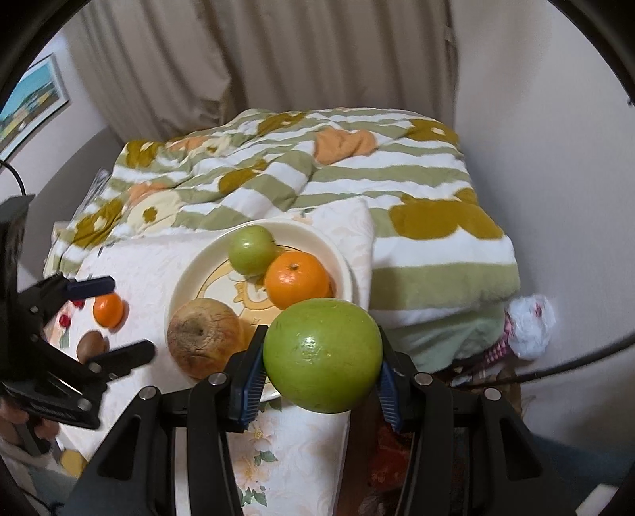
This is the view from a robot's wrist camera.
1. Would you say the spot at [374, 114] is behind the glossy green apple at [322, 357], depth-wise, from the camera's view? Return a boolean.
True
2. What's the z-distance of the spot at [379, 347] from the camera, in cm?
8.8
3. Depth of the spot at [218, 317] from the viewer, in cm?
18.3
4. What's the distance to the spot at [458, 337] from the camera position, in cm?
43.5
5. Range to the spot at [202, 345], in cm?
16.7
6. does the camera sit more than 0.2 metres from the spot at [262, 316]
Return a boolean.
True
